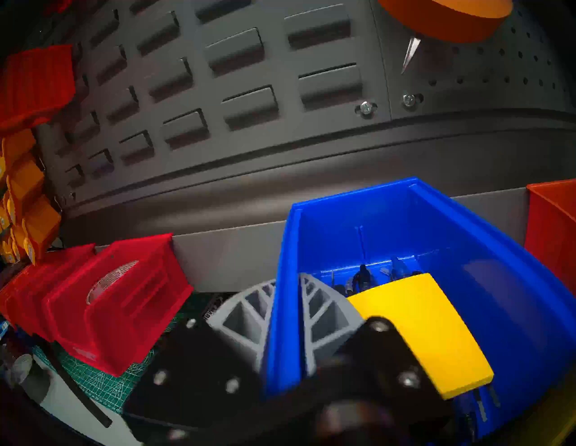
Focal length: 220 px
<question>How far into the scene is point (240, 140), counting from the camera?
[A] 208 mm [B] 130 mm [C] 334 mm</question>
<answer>A</answer>
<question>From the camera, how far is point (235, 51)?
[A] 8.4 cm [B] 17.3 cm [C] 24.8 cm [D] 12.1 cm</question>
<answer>B</answer>
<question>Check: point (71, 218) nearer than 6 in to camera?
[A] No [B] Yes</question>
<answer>A</answer>
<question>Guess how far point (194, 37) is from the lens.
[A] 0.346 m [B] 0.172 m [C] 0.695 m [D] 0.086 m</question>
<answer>B</answer>
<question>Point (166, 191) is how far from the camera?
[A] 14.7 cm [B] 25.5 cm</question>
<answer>B</answer>
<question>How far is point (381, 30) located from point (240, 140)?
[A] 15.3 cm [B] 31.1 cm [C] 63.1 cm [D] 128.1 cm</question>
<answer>A</answer>
